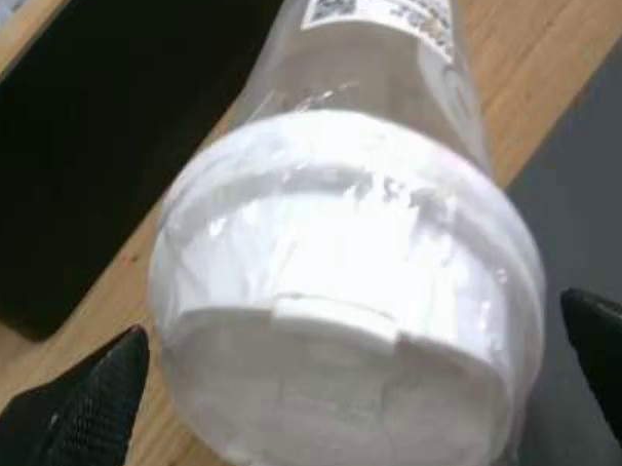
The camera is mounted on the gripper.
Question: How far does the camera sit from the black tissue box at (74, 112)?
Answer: 9.1 in

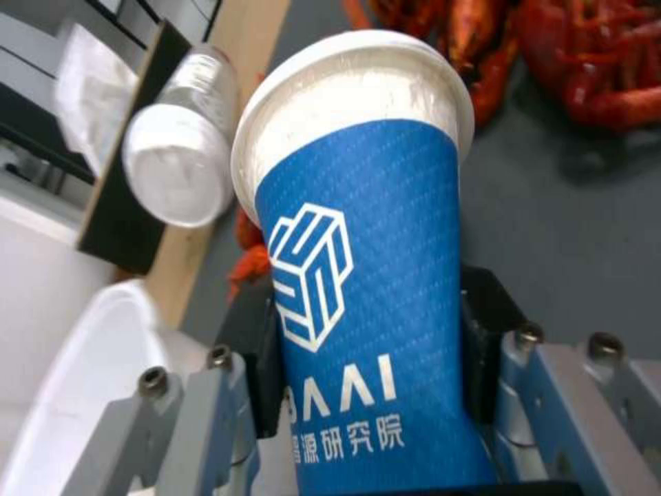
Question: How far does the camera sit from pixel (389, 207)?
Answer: 3.3 in

